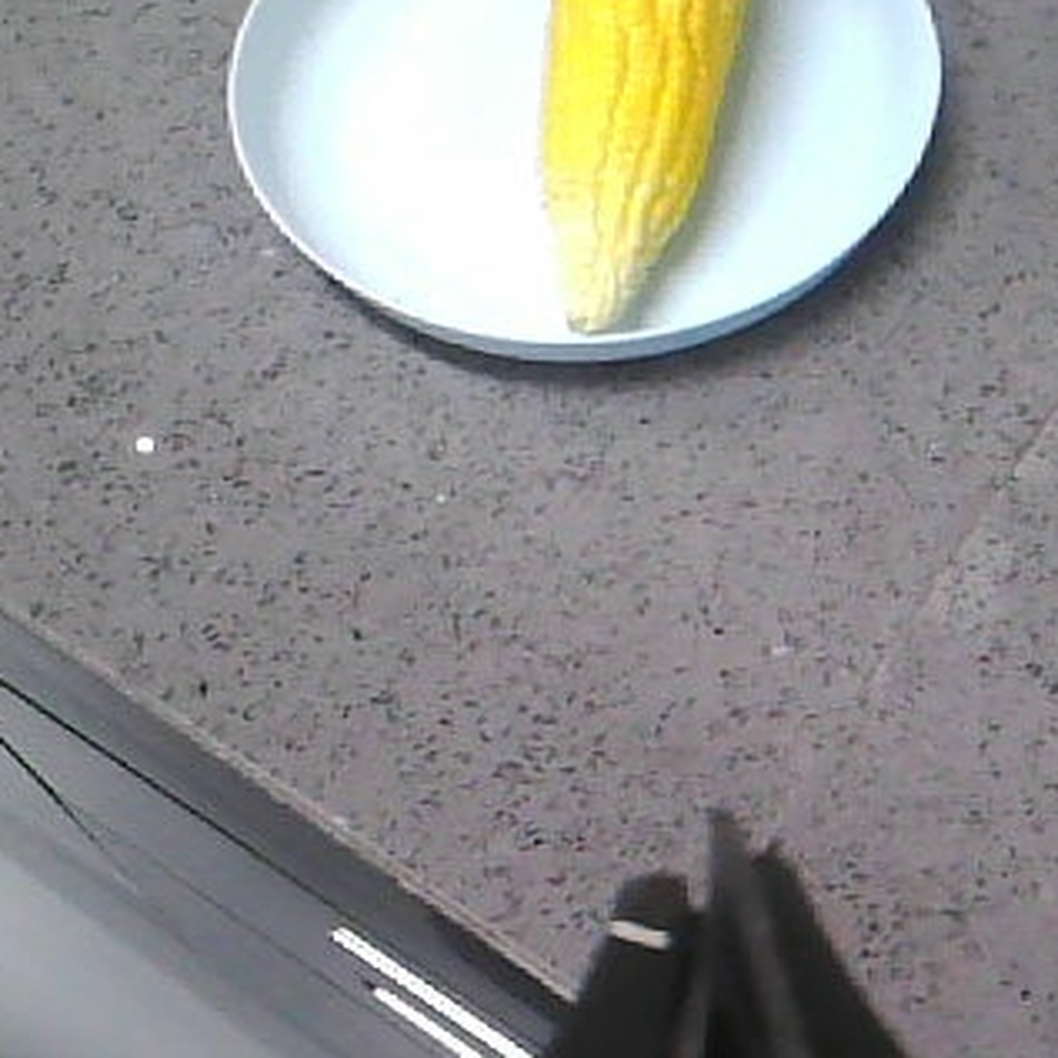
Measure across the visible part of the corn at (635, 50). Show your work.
Real size: about 4.5 cm
Endpoints: (551, 36), (728, 67)
Size in pixels = sqrt((728 - 551)^2 + (67 - 36)^2) = 180 px
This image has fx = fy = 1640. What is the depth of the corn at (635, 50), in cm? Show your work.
Distance = focal length * real size / size in pixels = 1640 * 4.5 / 180 = 41.0 cm
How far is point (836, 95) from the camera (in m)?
0.441
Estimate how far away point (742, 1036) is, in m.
0.090
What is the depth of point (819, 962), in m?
0.098
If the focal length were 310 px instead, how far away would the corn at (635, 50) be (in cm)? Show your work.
Distance = focal length * real size / size in pixels = 310 * 4.5 / 180 = 7.8 cm
